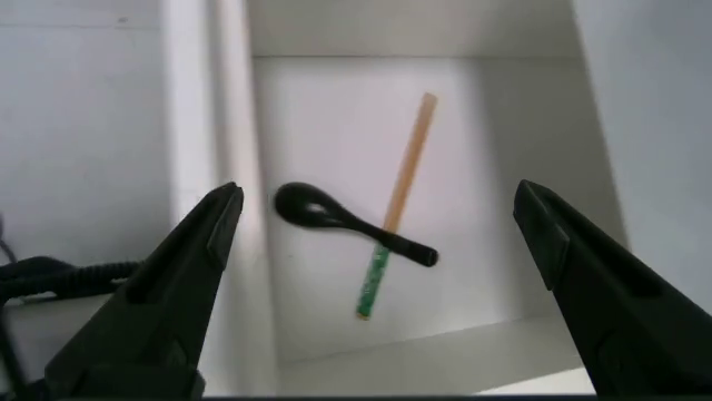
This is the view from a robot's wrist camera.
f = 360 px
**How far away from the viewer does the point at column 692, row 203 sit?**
about 15.4 cm

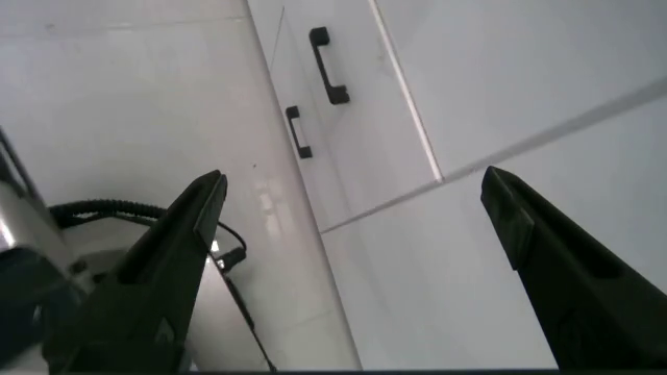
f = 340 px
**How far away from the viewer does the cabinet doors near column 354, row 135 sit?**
about 44.1 cm

